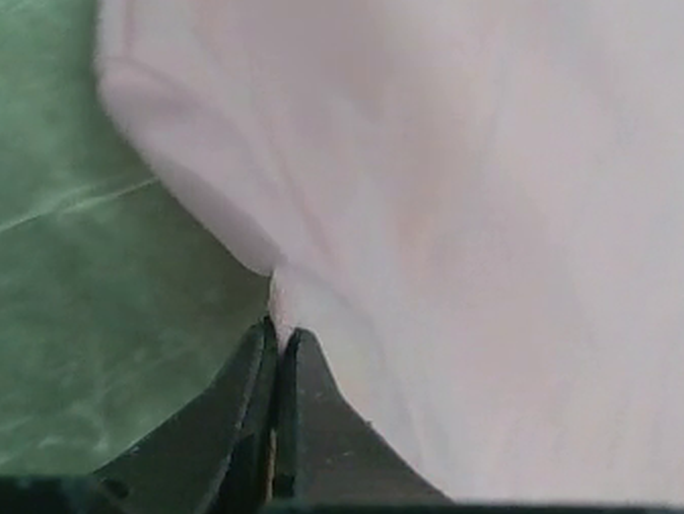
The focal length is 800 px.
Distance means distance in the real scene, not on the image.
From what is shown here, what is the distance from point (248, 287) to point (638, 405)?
0.724 feet

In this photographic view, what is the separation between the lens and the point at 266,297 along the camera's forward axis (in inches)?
11.94

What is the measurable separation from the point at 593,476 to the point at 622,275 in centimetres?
10.6

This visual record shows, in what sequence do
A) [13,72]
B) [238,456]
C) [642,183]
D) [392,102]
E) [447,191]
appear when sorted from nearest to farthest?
[238,456]
[13,72]
[392,102]
[447,191]
[642,183]

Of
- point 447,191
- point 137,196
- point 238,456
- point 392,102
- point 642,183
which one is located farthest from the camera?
point 642,183

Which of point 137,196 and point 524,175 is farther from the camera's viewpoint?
point 524,175

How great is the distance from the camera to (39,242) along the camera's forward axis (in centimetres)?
26.4

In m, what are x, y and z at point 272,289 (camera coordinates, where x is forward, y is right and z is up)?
(0.296, -0.026, -0.012)

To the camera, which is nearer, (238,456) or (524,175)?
(238,456)

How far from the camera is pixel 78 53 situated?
253mm

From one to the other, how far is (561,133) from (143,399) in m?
0.202

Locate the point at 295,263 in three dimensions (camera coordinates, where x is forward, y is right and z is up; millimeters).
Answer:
(304, -18, -2)

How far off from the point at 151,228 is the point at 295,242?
55 millimetres

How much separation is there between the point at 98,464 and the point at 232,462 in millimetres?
229

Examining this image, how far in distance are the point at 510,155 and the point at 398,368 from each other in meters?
0.100

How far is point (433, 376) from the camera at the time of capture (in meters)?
0.346

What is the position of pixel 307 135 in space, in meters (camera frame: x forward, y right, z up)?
(0.292, -0.013, 0.045)

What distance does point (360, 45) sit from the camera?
0.291 metres

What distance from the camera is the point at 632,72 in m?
0.346

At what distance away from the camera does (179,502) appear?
0.071 metres

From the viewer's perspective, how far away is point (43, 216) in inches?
10.32

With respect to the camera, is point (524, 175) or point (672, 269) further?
point (672, 269)

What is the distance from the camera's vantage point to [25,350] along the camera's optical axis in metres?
0.271
